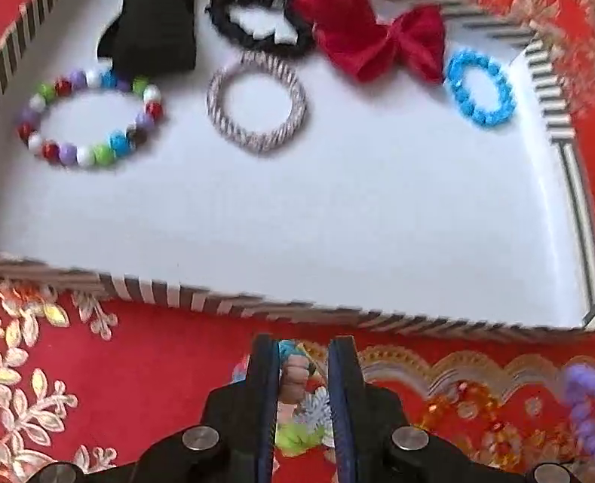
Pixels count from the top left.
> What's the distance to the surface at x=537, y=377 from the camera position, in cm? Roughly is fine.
Around 23 cm.
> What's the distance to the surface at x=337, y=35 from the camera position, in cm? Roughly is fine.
Around 26 cm.
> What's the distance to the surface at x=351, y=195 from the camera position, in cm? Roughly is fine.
Around 24 cm.
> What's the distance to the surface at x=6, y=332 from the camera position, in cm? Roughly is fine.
Around 17 cm.
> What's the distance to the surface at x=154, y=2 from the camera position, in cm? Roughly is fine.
Around 21 cm.
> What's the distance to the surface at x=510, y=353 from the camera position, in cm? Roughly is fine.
Around 23 cm.
